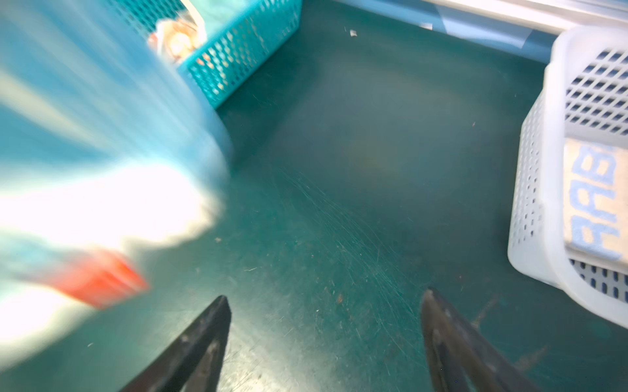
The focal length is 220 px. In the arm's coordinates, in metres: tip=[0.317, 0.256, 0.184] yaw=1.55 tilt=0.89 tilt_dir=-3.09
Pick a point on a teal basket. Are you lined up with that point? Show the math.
Teal basket: pixel (234, 52)
Going straight down, the gripper lands at: (326, 293)
Gap right in the picture: about -0.117 m
Gap up in the picture: about 0.284 m
Picture right, in the arm's axes = (cos(yaw), sin(yaw)) = (cos(1.55), sin(1.55)) = (0.021, 1.000)
Picture up, in the arm's axes = (-sin(yaw), cos(yaw)) = (-1.000, 0.021)
Move = gap right * picture right + gap up * picture up = -0.117 * (0.021, 1.000) + 0.284 * (-1.000, 0.021) = (-0.286, -0.111) m
Target = tip + move = (0.317, 0.256) + (-0.286, -0.111) = (0.031, 0.145) m
Length of the move = sqrt((-0.286)^2 + (-0.111)^2) = 0.307 m
Lined up (within 0.02 m)? 0.307 >= 0.02, so no
